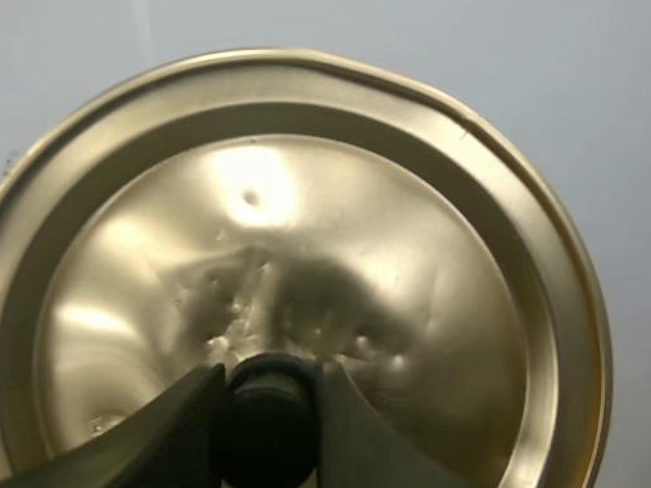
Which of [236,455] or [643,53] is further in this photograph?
[643,53]

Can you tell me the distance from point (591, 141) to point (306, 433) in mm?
342

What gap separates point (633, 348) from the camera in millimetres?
410

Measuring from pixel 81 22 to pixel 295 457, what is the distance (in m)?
0.292

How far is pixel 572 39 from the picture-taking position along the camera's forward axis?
0.342 m

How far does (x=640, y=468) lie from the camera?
442 mm

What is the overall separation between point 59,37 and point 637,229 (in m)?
0.420

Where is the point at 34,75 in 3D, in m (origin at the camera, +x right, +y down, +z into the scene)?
(-0.172, -0.100, 0.293)

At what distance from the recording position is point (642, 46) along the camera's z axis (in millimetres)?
352

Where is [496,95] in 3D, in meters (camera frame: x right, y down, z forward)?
(0.116, -0.101, 0.343)

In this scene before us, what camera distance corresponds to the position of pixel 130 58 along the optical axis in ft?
0.985

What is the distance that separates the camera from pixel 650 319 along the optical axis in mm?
405

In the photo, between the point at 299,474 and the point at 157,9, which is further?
the point at 157,9

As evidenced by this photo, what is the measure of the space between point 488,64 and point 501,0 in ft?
0.134

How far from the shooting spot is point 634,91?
35.8 cm

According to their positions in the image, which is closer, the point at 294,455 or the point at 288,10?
the point at 294,455

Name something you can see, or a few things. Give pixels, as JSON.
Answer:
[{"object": "gold lid", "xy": [277, 275]}]

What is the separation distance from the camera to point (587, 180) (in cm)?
36.6
